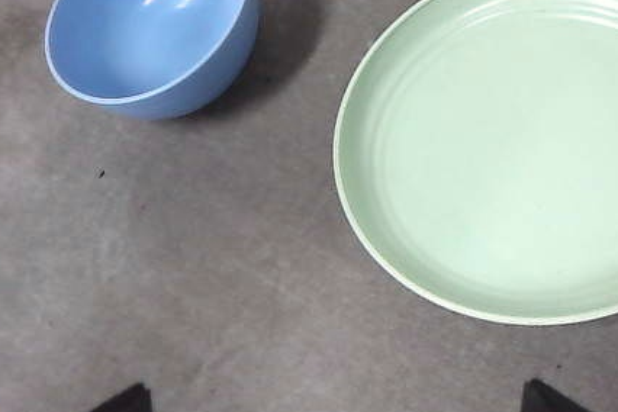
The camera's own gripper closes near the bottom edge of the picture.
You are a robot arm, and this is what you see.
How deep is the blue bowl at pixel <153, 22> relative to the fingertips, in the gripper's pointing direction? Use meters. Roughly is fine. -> 0.36 m
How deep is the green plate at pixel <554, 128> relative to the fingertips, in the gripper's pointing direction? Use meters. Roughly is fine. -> 0.23 m
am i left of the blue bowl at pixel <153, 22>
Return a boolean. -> false
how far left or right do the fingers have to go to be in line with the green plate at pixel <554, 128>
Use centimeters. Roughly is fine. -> right: 11 cm
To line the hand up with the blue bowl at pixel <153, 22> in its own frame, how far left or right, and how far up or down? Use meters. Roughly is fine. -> left: 0.12 m, up: 0.05 m
